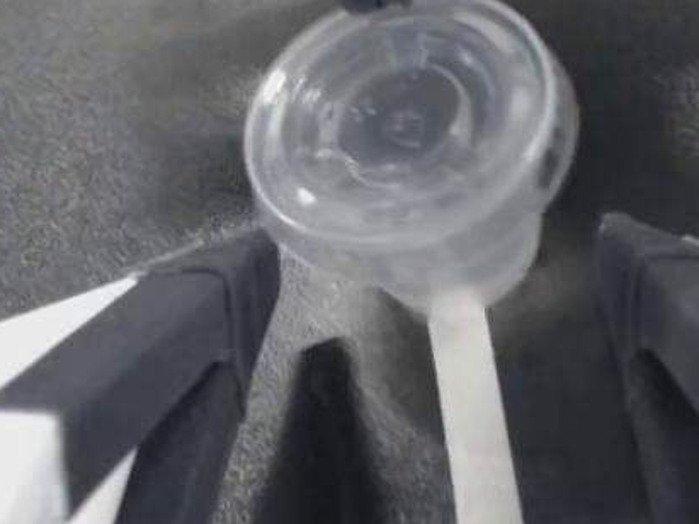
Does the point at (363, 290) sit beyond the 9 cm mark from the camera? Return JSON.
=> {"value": true}
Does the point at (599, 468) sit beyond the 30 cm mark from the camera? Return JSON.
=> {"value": false}
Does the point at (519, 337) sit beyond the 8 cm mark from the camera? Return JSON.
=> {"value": true}
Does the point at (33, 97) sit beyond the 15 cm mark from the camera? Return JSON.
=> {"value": true}
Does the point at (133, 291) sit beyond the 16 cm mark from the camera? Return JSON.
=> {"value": false}
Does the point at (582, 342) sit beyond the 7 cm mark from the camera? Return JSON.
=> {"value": true}
